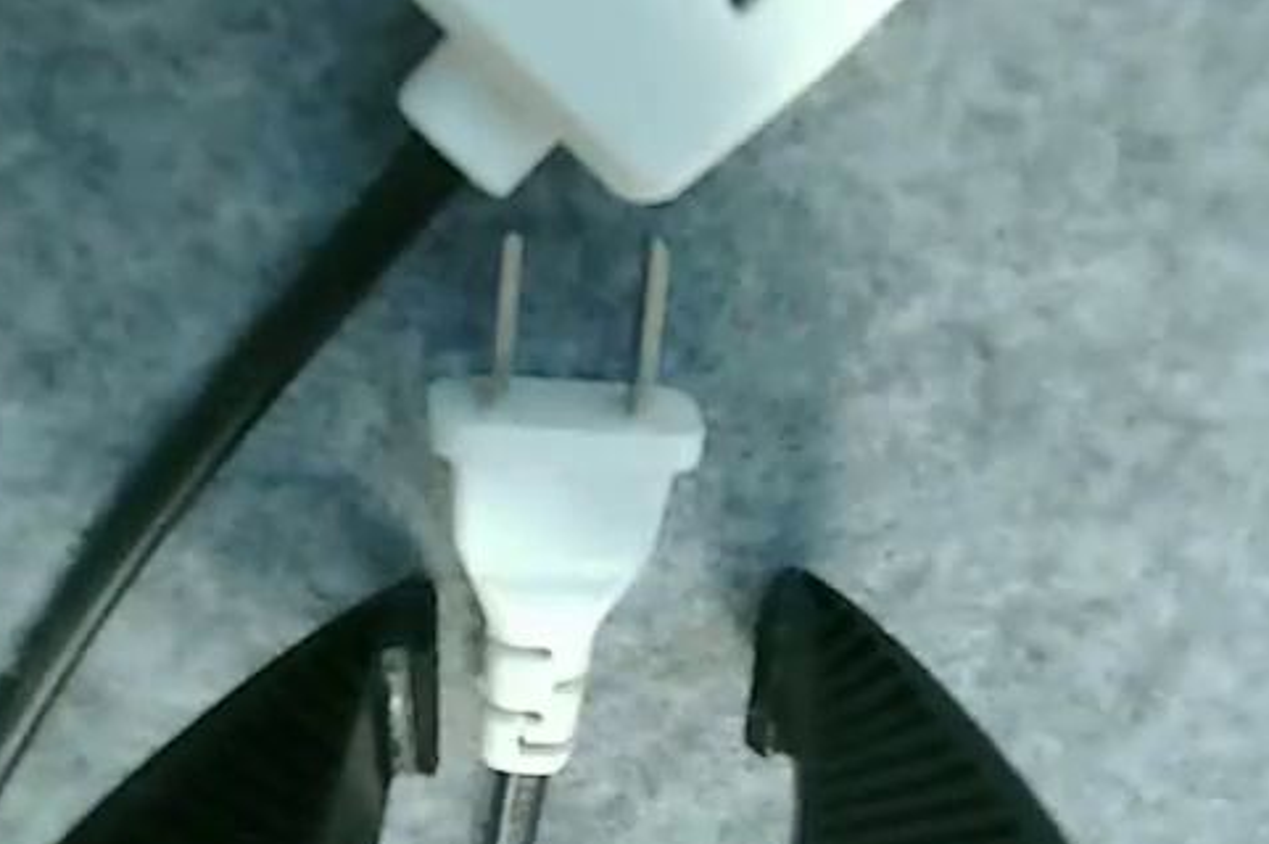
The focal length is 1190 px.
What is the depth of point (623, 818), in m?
0.136
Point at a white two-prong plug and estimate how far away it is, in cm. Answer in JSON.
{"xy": [565, 468], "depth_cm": 11.2}
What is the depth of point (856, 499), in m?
0.127
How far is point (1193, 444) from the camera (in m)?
0.128
